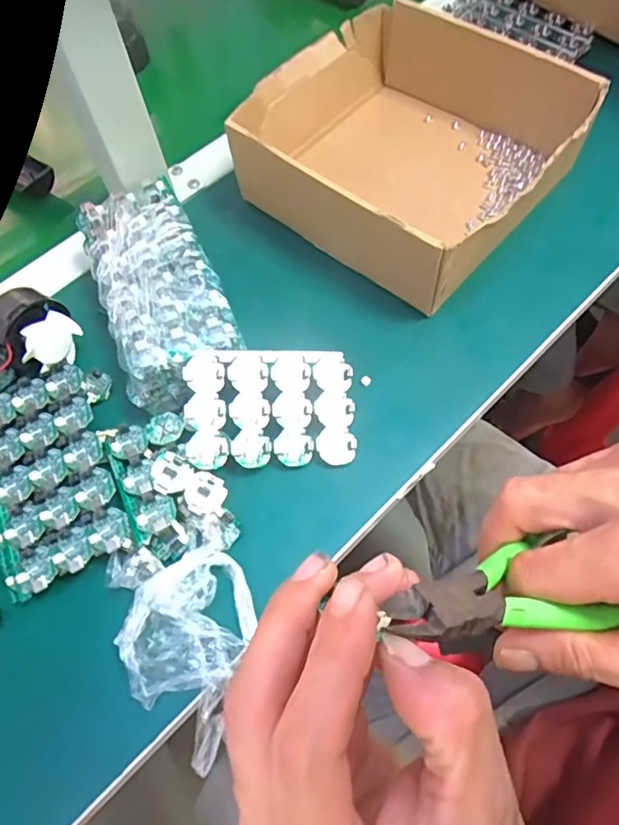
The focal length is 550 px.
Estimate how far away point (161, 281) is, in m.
0.38
